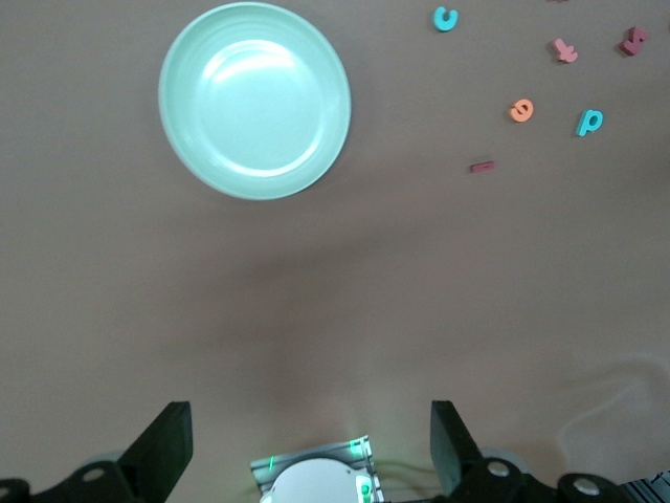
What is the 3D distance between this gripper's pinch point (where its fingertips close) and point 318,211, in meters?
0.358

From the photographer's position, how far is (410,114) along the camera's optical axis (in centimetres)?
47.3

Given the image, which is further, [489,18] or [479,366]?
[479,366]

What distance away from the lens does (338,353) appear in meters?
0.579

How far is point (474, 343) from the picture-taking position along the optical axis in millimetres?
600

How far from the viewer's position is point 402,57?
450mm

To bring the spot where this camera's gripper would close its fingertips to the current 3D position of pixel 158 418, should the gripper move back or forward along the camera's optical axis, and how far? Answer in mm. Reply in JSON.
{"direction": "back", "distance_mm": 30}

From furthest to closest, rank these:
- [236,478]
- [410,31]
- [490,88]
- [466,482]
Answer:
[236,478] > [490,88] > [410,31] > [466,482]

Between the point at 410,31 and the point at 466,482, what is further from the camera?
the point at 410,31

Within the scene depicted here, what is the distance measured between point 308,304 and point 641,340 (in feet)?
1.739

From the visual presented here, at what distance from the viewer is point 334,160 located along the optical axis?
458 millimetres

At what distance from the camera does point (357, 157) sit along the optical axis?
0.484 metres

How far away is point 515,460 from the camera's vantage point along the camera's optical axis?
0.701 metres

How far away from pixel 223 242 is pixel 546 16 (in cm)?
45.6

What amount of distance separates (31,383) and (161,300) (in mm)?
220

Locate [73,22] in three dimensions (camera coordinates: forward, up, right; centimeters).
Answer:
(40.4, 23.4, -26.5)

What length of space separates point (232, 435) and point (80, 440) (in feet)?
0.714

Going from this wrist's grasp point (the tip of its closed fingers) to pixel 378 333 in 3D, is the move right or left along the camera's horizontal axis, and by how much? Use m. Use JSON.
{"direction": "right", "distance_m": 0.067}

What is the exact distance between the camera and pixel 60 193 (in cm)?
46.0

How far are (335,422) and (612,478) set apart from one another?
549 millimetres

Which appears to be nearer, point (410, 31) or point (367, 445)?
point (410, 31)

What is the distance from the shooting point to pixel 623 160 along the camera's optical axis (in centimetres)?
52.3

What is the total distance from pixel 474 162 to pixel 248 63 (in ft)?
0.947

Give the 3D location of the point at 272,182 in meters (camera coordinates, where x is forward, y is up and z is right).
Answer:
(0.470, 0.085, -0.076)

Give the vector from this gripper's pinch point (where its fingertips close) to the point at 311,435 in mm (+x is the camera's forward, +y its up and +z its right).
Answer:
(464, -216, -31)

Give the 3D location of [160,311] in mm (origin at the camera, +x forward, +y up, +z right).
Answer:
(526, -72, -231)

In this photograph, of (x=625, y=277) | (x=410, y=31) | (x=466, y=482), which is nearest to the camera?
(x=466, y=482)
